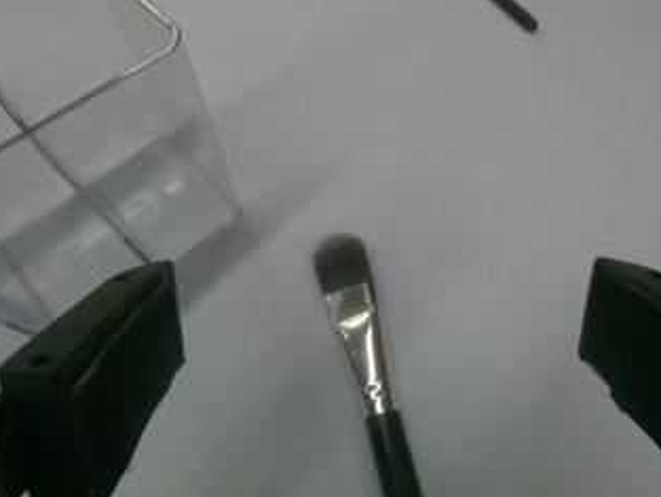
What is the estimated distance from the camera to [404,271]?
0.178 metres

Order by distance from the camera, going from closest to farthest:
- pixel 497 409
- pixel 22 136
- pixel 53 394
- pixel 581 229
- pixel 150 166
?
pixel 53 394 < pixel 22 136 < pixel 150 166 < pixel 497 409 < pixel 581 229

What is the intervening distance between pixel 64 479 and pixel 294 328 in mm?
111

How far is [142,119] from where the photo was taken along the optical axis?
0.391 feet

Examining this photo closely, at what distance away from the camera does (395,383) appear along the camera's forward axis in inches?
6.31

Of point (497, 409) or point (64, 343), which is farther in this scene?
point (497, 409)

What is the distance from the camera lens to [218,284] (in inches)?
6.96

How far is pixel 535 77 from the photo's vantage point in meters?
0.219

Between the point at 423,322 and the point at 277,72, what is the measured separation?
138 mm

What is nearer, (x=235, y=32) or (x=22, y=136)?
(x=22, y=136)

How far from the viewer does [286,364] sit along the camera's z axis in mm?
164

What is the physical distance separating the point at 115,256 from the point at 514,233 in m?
0.149

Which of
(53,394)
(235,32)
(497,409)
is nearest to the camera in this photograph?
(53,394)

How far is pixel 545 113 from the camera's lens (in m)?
0.210

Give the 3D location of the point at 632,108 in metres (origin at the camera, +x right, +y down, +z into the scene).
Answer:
(0.141, -0.065, 0.211)

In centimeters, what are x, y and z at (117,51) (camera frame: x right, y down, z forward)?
(-10.6, -9.8, 22.9)

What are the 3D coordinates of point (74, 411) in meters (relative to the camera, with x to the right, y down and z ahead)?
(-0.033, 0.021, 0.060)

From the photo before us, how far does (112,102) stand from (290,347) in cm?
9.8

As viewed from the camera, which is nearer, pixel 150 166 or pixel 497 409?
pixel 150 166

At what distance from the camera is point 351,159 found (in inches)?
7.89

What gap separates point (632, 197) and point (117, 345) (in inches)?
8.02

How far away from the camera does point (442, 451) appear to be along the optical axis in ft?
0.495
